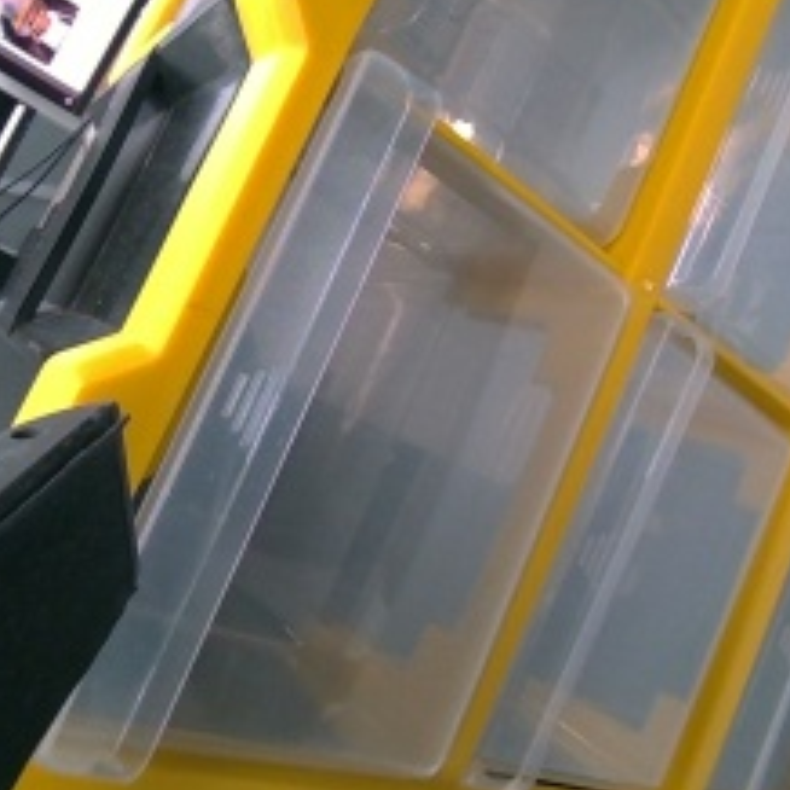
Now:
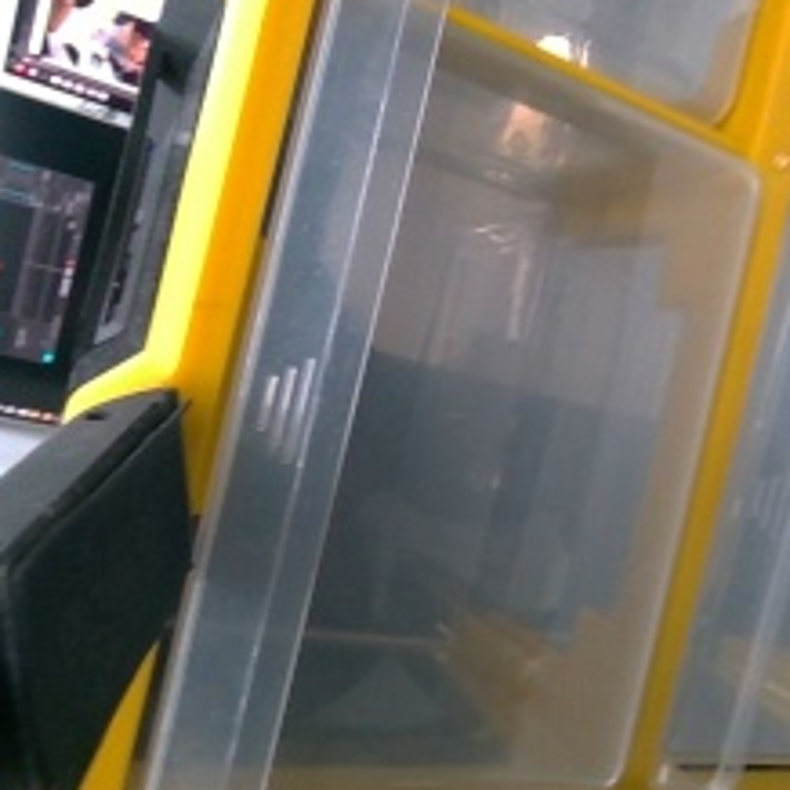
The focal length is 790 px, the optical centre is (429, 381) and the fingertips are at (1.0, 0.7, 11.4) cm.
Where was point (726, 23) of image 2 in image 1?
[626, 165]
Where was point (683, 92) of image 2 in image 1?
[582, 212]
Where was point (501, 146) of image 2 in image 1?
[427, 221]
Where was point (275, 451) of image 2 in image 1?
[235, 434]
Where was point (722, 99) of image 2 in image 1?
[613, 226]
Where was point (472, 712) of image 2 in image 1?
[312, 702]
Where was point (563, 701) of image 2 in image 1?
[396, 699]
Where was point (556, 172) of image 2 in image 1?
[466, 251]
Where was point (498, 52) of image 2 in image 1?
[455, 154]
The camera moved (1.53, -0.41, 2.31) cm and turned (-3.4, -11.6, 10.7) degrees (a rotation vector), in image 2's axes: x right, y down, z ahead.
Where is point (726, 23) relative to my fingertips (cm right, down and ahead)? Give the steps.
In image 1: (626, 165)
Lens distortion: small, but the parallax is too slight for a reliable depth
Estimated depth ≈ 14.2 cm
Right of the camera = (x - centre x) × depth / focal length = (726 - 429) × 14.2 / 790 = 5.3 cm
Down from the camera = (y - centre y) × depth / focal length = (23 - 381) × 14.2 / 790 = -6.4 cm
From the fingertips = (right, down, depth) - fingertips = (5.3, -6.4, 14.2) - (1.0, 0.7, 11.4) = (4.3, -7.1, 2.8) cm
Would closing now pinch that exact spot? no
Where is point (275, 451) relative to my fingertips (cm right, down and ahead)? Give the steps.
In image 1: (235, 434)
Lens distortion: small
Without the rotation = (235, 434) rotated by (3.4, 11.6, -10.7) degrees = (407, 406)
Shift in x = 407 - 275 = 132 px
Pixels from centre = 407 - 429 = -22 px
Depth = (focal length × move right - pixels from centre × move ahead) / shift = (790 × 1.53 - (-22) × 2.31) / 132 = (1208.7 - (-50.82)) / 132 = 1259.52 / 132 = 9.5 cm
Right of the camera = (x - centre x) × depth / focal length = (275 - 429) × 9.5 / 790 = -1.9 cm
Down from the camera = (y - centre y) × depth / focal length = (451 - 381) × 9.5 / 790 = 0.8 cm
From the fingertips = (right, down, depth) - fingertips = (-1.9, 0.8, 9.5) - (1.0, 0.7, 11.4) = (-2.9, 0.1, -1.9) cm
Would closing now pinch that exact spot? maybe
